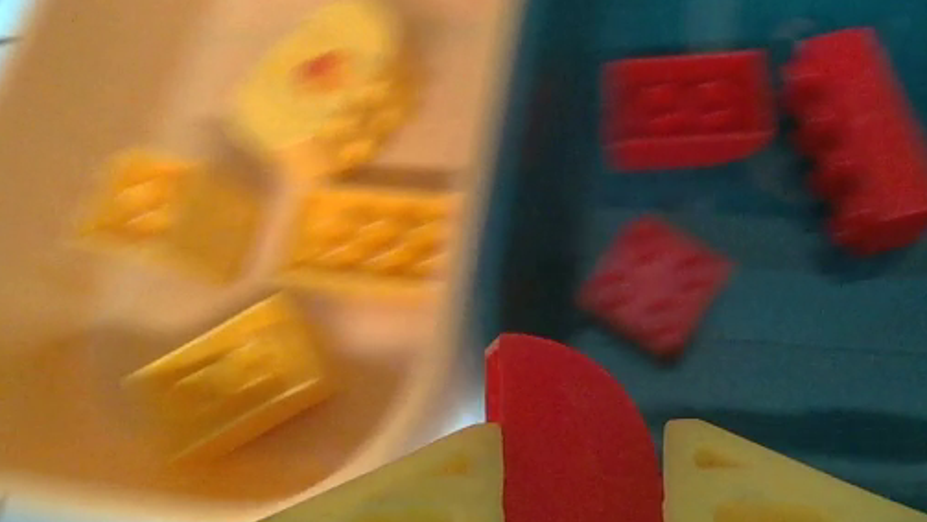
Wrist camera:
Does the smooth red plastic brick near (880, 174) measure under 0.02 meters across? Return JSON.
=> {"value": false}
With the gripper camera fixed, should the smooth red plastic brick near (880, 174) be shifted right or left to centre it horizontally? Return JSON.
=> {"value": "left"}
